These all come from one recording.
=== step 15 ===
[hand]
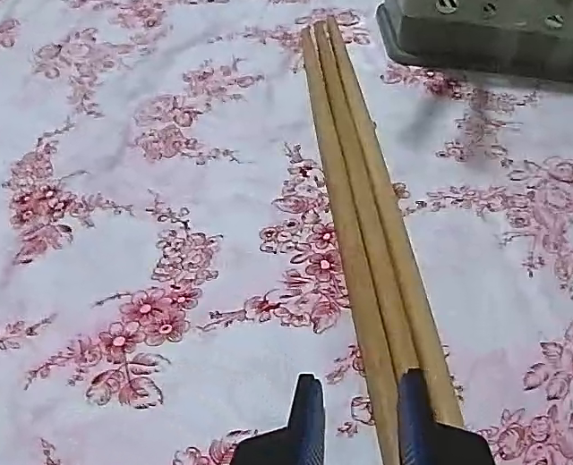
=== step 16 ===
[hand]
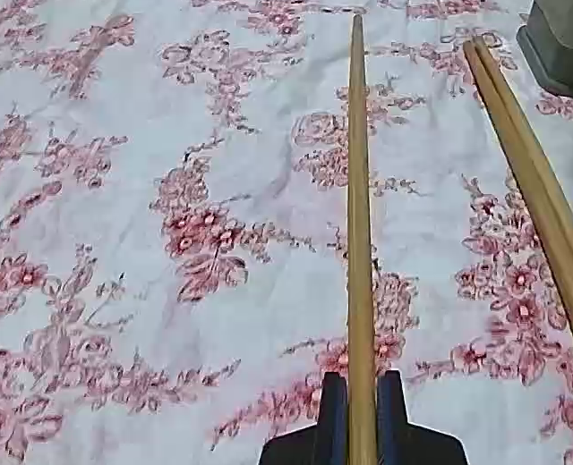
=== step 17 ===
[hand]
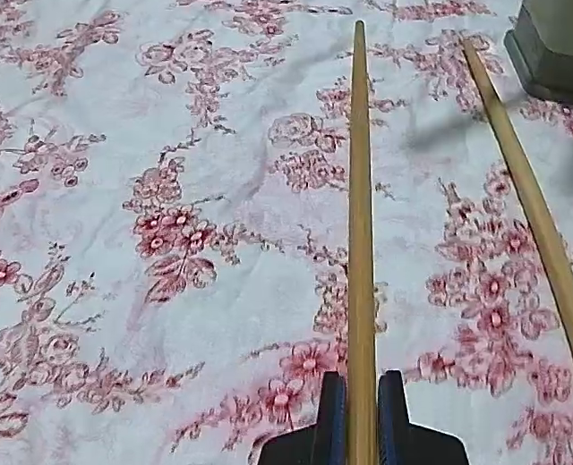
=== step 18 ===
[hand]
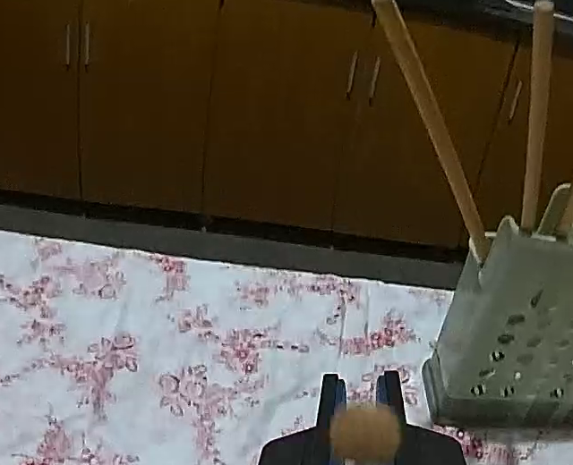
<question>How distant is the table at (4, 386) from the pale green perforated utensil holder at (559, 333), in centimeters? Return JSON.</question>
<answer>{"result_cm": 32.6}</answer>
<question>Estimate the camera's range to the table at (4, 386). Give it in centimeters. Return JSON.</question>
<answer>{"result_cm": 29.7}</answer>
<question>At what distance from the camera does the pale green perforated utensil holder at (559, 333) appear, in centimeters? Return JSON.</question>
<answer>{"result_cm": 27.3}</answer>
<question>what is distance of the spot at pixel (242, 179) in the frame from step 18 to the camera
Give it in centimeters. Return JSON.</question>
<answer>{"result_cm": 154.6}</answer>
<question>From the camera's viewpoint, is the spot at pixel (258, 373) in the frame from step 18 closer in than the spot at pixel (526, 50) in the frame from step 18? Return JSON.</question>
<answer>{"result": true}</answer>
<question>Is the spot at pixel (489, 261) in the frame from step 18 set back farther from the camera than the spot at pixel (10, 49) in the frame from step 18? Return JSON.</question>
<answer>{"result": false}</answer>
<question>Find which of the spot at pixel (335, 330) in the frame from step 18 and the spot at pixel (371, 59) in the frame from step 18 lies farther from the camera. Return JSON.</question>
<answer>{"result": "spot at pixel (371, 59) in the frame from step 18"}</answer>
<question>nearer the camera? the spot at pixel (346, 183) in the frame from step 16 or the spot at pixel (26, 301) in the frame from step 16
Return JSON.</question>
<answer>{"result": "spot at pixel (26, 301) in the frame from step 16"}</answer>
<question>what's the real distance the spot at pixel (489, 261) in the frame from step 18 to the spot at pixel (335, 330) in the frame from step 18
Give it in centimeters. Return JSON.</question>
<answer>{"result_cm": 14.7}</answer>
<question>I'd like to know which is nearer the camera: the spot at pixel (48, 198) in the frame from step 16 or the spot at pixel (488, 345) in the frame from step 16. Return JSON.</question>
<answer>{"result": "spot at pixel (488, 345) in the frame from step 16"}</answer>
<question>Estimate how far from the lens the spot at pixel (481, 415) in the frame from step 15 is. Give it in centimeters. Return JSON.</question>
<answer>{"result_cm": 13.1}</answer>
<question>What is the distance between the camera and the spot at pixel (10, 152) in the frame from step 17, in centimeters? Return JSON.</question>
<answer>{"result_cm": 18.8}</answer>
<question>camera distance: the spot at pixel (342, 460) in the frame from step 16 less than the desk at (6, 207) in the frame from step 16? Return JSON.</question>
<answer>{"result": true}</answer>
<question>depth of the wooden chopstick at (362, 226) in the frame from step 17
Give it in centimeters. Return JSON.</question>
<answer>{"result_cm": 16.3}</answer>
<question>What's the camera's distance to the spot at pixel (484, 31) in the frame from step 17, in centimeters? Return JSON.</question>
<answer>{"result_cm": 25.5}</answer>
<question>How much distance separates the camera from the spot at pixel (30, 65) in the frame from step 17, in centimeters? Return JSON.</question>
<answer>{"result_cm": 22.8}</answer>
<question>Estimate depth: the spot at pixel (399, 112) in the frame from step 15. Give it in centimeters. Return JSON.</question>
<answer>{"result_cm": 21.6}</answer>
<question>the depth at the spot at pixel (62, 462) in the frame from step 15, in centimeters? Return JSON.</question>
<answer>{"result_cm": 12.0}</answer>
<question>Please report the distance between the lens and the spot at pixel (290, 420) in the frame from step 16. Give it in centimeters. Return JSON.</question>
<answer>{"result_cm": 12.7}</answer>
